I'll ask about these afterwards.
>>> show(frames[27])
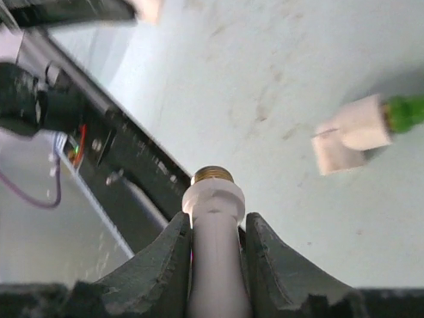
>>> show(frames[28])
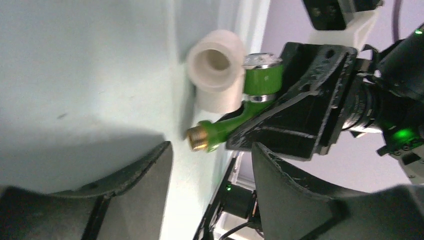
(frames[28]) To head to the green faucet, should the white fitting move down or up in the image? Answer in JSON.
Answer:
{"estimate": "down"}
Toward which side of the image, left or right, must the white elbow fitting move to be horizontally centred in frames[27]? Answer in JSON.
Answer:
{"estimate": "left"}
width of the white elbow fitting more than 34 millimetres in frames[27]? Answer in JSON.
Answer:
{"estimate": true}
